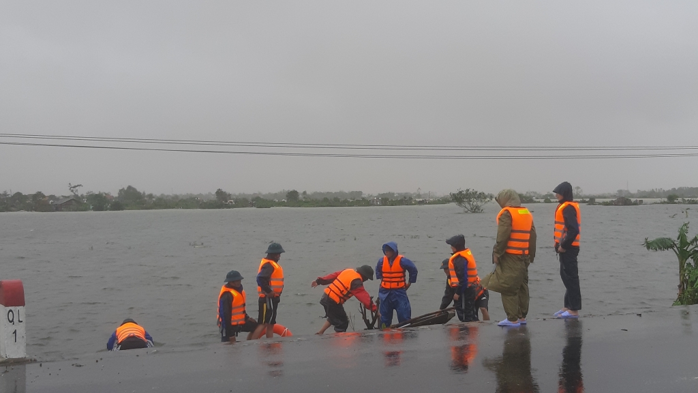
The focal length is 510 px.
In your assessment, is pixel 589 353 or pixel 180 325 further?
pixel 180 325

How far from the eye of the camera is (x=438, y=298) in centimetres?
1945

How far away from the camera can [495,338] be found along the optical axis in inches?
255

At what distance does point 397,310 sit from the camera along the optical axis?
33.1ft

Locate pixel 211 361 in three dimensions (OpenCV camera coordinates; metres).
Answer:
(-1.56, 1.87, 5.80)

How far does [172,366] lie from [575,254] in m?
5.48

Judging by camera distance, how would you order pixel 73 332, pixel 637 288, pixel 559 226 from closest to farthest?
pixel 559 226
pixel 73 332
pixel 637 288

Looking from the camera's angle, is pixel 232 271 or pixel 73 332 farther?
pixel 73 332

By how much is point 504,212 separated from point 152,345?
6139 mm

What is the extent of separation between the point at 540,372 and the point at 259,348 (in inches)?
128

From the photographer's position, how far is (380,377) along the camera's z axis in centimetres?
511

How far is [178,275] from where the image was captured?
29.0 m

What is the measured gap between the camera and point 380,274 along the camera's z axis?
10070 mm

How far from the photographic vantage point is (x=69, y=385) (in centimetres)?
505

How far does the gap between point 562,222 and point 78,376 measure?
20.6 feet

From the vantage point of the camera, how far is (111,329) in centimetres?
1675

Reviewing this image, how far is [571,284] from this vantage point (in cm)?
729

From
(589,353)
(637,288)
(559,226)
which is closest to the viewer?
(589,353)

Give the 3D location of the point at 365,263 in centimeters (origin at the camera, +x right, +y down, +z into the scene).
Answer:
(104, 413, 3166)

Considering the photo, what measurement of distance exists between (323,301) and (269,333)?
1147 mm

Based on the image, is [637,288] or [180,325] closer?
[180,325]

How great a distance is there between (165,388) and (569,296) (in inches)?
221

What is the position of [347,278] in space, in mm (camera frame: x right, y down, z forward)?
(-19, 1501, 9312)
